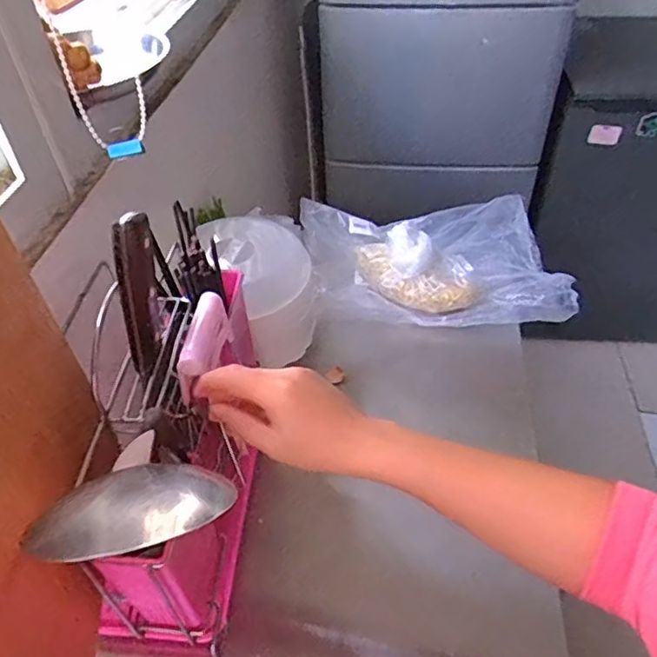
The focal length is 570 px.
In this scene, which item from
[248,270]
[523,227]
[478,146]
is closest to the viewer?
[248,270]

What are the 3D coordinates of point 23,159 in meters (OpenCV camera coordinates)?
(-0.274, -0.152, 0.514)

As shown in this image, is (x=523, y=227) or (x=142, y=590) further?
(x=523, y=227)

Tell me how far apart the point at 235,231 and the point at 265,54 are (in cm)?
68.9

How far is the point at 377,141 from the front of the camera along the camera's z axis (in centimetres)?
169.0

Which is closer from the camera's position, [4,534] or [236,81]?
[4,534]

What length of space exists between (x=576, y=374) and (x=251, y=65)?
1.258 metres

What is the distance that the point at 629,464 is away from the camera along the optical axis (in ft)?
5.594

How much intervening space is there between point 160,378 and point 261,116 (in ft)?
3.509

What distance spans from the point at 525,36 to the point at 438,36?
242 millimetres

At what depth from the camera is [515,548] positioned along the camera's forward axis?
39.0 centimetres

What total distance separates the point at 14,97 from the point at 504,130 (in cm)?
124.6

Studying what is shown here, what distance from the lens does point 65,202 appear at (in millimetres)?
571

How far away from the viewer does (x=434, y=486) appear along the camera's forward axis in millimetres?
390

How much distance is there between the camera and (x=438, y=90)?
1.489 metres

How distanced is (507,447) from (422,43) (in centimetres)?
109.8

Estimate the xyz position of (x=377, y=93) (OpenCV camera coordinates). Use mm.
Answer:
(136, -650, 1581)

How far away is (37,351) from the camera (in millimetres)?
411

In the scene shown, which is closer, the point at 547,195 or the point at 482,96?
the point at 482,96

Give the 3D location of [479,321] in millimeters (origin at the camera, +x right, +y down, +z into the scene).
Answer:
(219, -9, 832)

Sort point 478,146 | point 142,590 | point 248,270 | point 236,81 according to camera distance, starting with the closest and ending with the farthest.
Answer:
point 142,590 < point 248,270 < point 236,81 < point 478,146

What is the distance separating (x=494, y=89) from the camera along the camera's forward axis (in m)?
1.378

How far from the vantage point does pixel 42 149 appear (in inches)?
21.25
